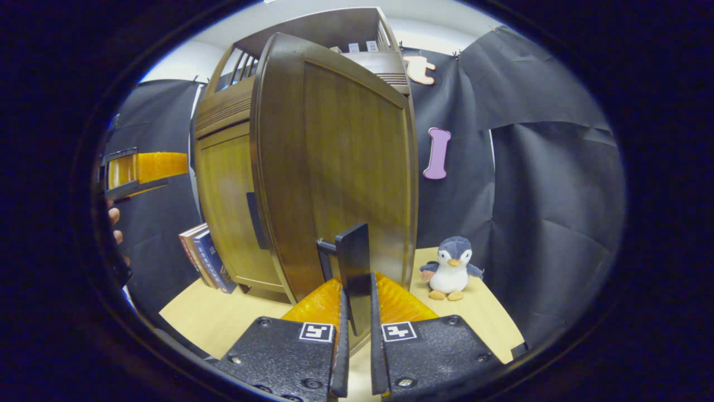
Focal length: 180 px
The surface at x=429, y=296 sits 49cm from the camera.
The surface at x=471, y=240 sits 94cm from the camera.
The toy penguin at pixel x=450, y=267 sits 43cm from the camera.
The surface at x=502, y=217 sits 70cm from the camera.
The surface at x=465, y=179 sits 88cm from the camera.
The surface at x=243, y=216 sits 36cm from the camera.
